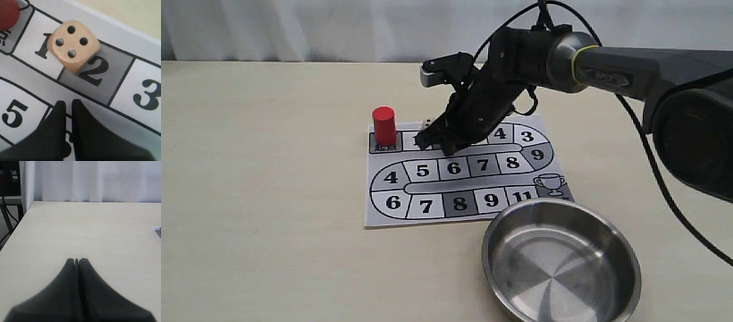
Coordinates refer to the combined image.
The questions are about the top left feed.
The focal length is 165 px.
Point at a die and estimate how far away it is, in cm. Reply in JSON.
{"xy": [73, 45], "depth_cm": 11.2}
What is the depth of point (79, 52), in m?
0.111
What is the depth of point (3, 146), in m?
0.145
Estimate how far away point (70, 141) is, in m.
0.138
